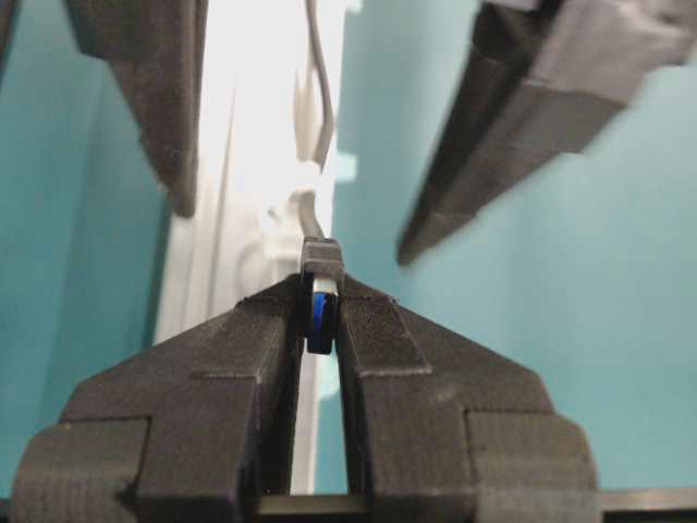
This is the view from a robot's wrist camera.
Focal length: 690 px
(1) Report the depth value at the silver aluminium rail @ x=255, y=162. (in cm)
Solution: 28.2
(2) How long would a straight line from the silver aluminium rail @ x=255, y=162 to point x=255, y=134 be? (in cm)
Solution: 1.3
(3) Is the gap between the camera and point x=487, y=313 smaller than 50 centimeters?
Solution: yes
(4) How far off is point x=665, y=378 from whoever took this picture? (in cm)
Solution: 28.9
